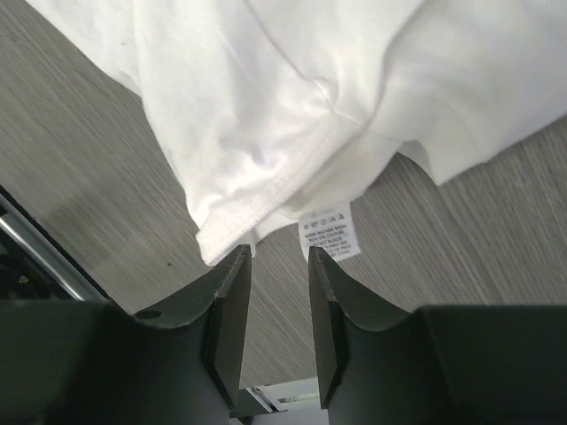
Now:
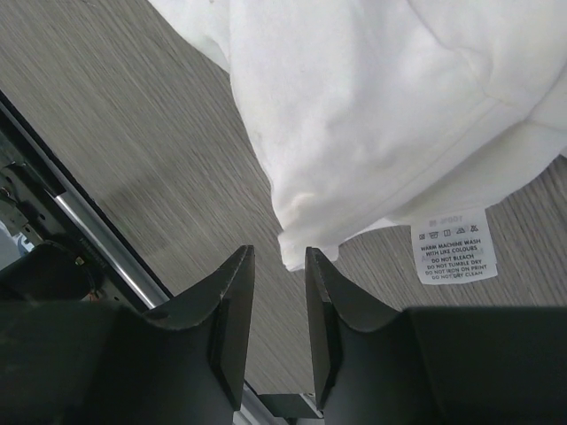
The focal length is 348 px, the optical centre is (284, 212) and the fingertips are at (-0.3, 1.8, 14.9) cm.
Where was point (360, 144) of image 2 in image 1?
[247, 154]
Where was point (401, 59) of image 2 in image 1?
[273, 88]
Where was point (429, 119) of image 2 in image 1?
[297, 133]
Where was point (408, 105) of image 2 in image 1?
[282, 123]
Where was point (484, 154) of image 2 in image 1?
[342, 158]
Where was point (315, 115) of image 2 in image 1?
[211, 133]
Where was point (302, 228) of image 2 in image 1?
[214, 226]
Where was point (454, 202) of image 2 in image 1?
[328, 197]
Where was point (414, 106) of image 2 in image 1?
[286, 123]
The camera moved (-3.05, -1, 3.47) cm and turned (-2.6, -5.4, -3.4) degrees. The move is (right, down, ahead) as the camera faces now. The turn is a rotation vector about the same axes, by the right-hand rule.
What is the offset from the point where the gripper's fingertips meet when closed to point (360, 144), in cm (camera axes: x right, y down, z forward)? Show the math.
Same point in image 1: (247, 154)
Lens distortion: small
Without the rotation = (247, 154) rotated by (2.6, 5.4, 3.4) degrees = (284, 137)
Disparity in x = 284 − 360 = -76 px
Pixels from centre = 284 − 284 = 0 px
Depth = (focal length × move right − pixels from centre × move ahead) ÷ disparity = (348 × (-3.05) − 0 × 3.47) ÷ (-76) = (-1061.4 − 0) ÷ (-76) = -1061.4 ÷ (-76) = 14.0 cm
Right of the camera = (x − centre x) × depth ÷ focal length = (360 − 284) × 14.0 ÷ 348 = 3.1 cm
Down from the camera = (y − centre y) × depth ÷ focal length = (144 − 212) × 14.0 ÷ 348 = -2.7 cm
From the fingertips = (right, down, depth) − fingertips = (3.1, -2.7, 14.0) − (-0.3, 1.8, 14.9) = (3.4, -4.5, -0.9) cm
Between the fingers? no
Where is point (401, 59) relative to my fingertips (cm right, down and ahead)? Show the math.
Same point in image 1: (273, 88)
Lens distortion: small
Without the rotation = (273, 88) rotated by (2.6, 5.4, 3.4) degrees = (314, 70)
Disparity in x = 314 − 401 = -87 px
Pixels from centre = 314 − 284 = 30 px
Depth = (focal length × move right − pixels from centre × move ahead) ÷ disparity = (348 × (-3.05) − 30 × 3.47) ÷ (-87) = (-1061.4 − 104.1) ÷ (-87) = -1165.5 ÷ (-87) = 13.4 cm
Right of the camera = (x − centre x) × depth ÷ focal length = (401 − 284) × 13.4 ÷ 348 = 4.5 cm
Down from the camera = (y − centre y) × depth ÷ focal length = (59 − 212) × 13.4 ÷ 348 = -5.9 cm
From the fingertips = (right, down, depth) − fingertips = (4.5, -5.9, 13.4) − (-0.3, 1.8, 14.9) = (4.8, -7.7, -1.5) cm
Between the fingers? no
